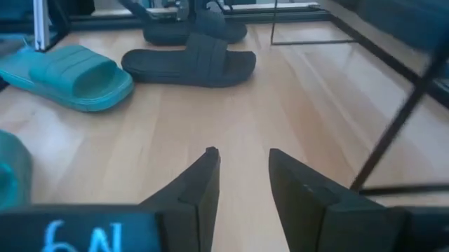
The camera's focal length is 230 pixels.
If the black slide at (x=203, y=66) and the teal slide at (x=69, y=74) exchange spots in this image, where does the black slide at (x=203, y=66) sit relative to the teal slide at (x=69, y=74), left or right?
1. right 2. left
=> 2
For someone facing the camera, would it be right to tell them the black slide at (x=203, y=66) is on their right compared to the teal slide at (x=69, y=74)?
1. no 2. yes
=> 1
